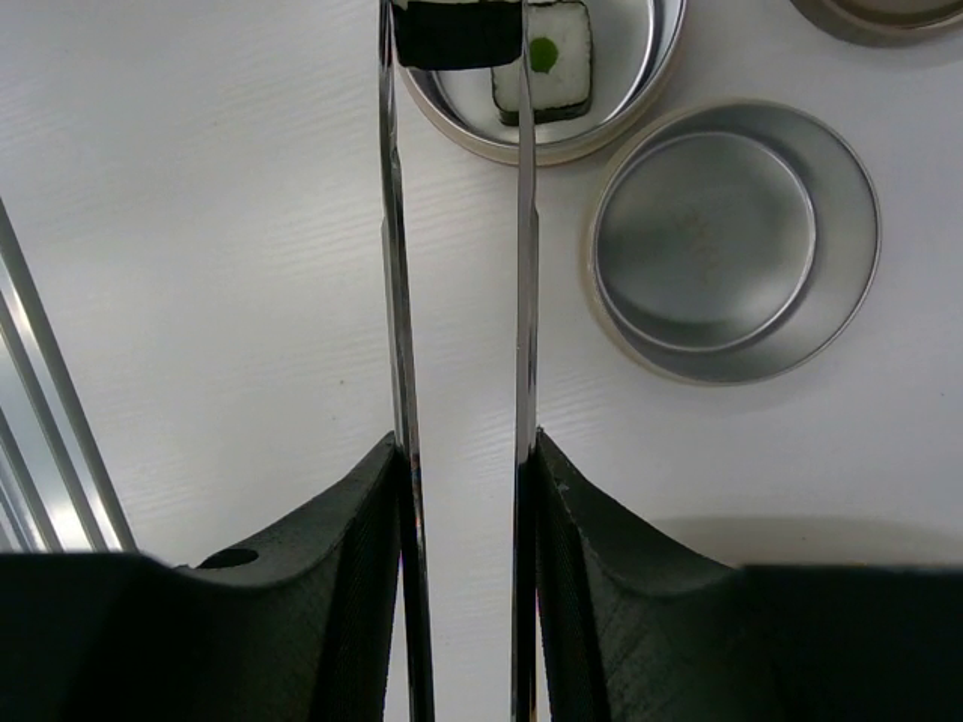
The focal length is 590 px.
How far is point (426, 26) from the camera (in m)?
0.170
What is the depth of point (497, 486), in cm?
31.6
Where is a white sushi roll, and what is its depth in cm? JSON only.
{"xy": [560, 29], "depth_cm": 23.6}
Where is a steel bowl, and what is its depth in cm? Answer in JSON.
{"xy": [730, 254], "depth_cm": 27.1}
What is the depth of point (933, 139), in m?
0.256
